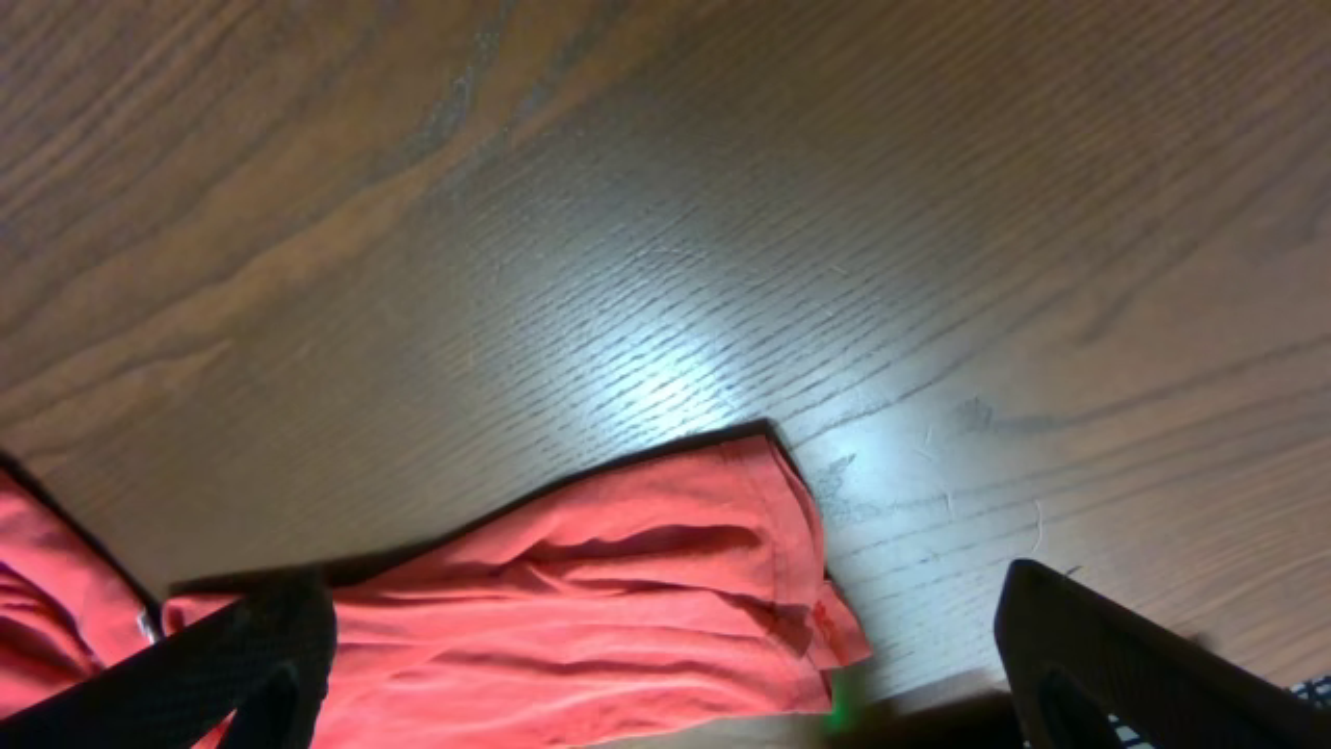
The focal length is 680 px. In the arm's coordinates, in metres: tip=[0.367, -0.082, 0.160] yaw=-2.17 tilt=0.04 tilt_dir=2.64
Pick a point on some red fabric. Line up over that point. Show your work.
Red fabric: pixel (631, 614)
Where the gripper would land: (660, 254)
Gap right in the image ≈ -0.013 m
Gap up in the image ≈ -0.180 m
Image right, in the arm's axes = (cos(yaw), sin(yaw)) = (cos(-2.17), sin(-2.17)) = (-0.564, -0.826)
Image up, in the arm's axes = (-sin(yaw), cos(yaw)) = (0.826, -0.564)
Move = gap right × image right + gap up × image up = -0.013 × (-0.564, -0.826) + (-0.180) × (0.826, -0.564) = (-0.141, 0.112) m
New position = tip + move = (0.367, -0.082) + (-0.141, 0.112) = (0.226, 0.030) m
Length of the move = √((-0.141)² + 0.112²) = 0.180 m
Lined up to begin with (within 0.02 m)? 0.180 ≥ 0.02, so no
